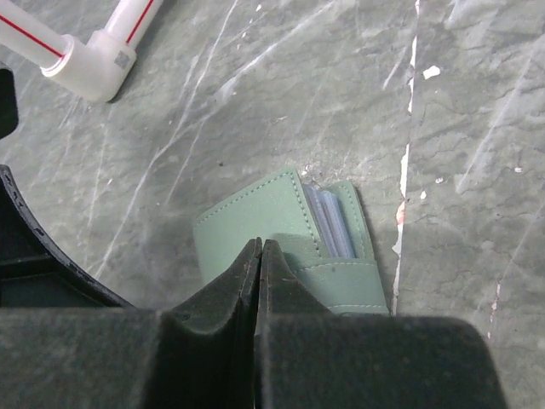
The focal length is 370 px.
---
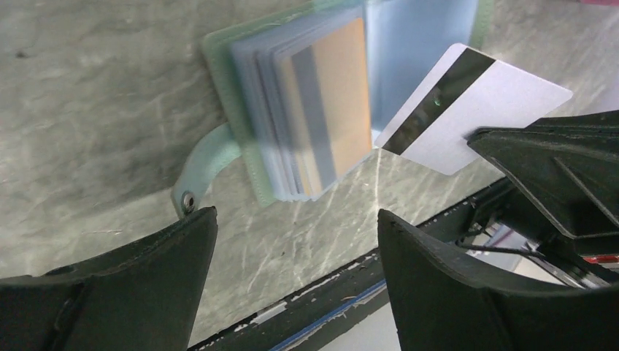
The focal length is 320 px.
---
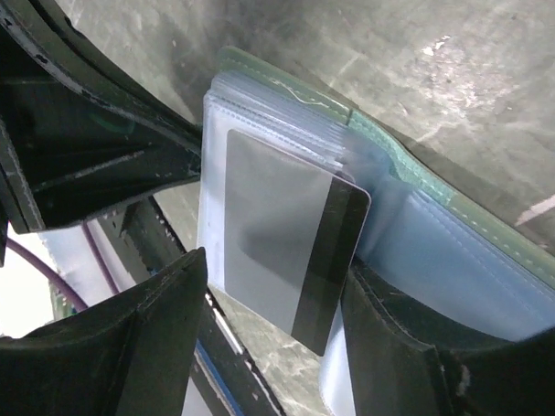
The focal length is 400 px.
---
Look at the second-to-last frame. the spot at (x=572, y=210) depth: 17 cm.
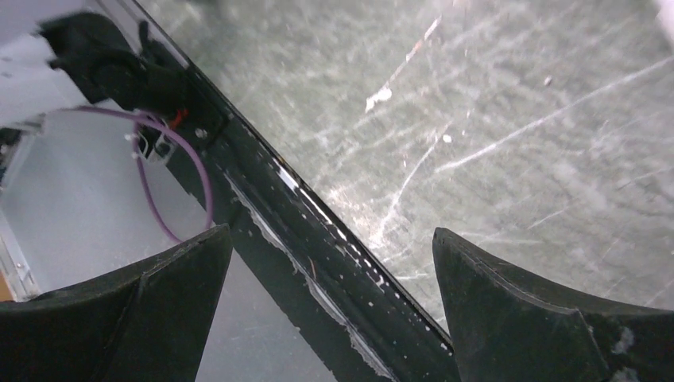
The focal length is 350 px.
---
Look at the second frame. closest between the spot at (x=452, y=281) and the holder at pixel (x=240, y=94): The spot at (x=452, y=281).
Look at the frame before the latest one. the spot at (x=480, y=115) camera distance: 10 cm.
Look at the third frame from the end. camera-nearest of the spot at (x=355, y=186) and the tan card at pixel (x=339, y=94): The tan card at pixel (x=339, y=94).
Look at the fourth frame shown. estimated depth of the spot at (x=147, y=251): 49 cm.
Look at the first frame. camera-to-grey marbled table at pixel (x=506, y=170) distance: 14 cm.
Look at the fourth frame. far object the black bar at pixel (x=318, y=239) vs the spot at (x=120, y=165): The spot at (x=120, y=165).
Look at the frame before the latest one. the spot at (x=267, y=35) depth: 15 cm.
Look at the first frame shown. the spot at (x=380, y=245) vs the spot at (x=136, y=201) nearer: The spot at (x=380, y=245).
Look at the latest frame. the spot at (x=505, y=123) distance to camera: 31 cm.
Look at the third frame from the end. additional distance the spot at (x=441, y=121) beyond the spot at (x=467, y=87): 2 cm.
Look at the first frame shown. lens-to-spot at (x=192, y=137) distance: 22 cm.
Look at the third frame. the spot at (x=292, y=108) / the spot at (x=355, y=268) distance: 5 cm.
